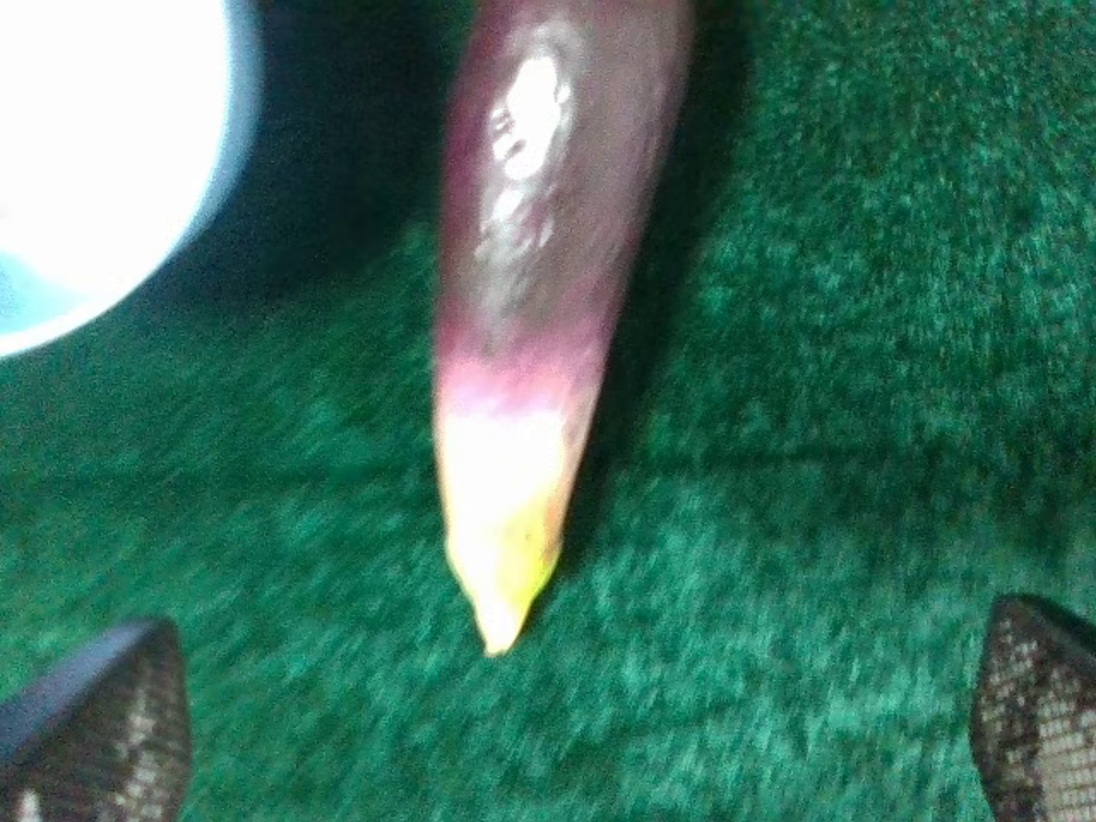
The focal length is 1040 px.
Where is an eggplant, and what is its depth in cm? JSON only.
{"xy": [569, 86], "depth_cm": 19.9}
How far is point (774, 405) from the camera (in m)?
0.266
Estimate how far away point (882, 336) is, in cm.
26.2
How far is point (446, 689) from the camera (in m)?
0.284
